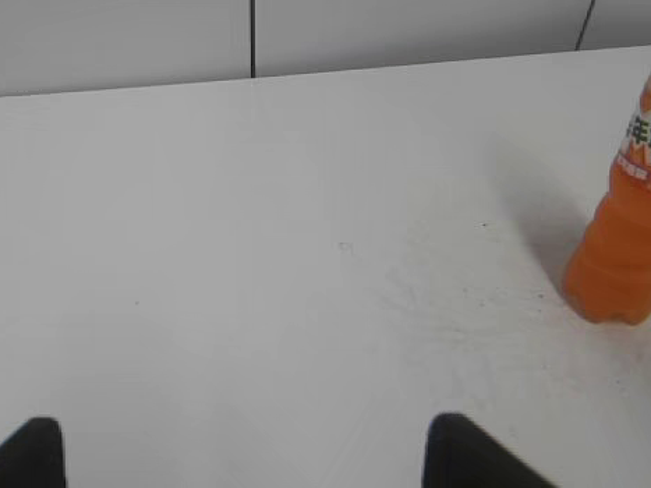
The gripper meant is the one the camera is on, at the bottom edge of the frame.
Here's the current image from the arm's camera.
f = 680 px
<question>Robot, how far forward along the approach axis is the bottle near <616, 272> from your fingertips?
[A] 22.2 centimetres
[B] 10.7 centimetres
[C] 32.0 centimetres
[D] 15.4 centimetres</question>
<answer>C</answer>
<question>The bottle near <616, 272>: left or right of the hand?
[A] right
[B] left</question>
<answer>A</answer>
